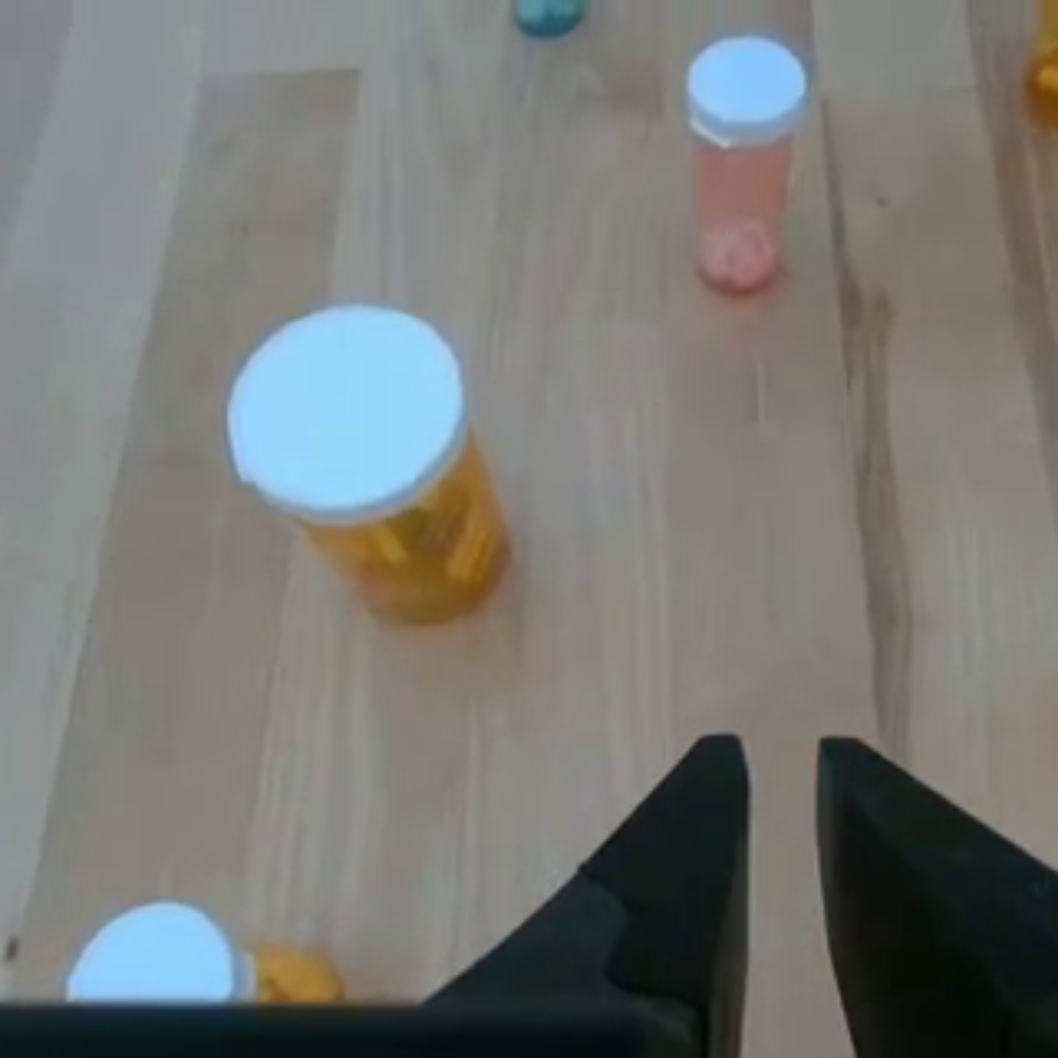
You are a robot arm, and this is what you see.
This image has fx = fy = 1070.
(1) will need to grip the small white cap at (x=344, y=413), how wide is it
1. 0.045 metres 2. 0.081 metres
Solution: 1
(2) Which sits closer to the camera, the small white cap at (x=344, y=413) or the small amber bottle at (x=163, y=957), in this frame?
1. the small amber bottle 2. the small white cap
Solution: 1
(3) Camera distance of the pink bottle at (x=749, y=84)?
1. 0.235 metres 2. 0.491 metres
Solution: 1
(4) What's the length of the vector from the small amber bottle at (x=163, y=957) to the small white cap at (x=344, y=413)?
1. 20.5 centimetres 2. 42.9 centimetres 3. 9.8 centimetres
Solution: 3
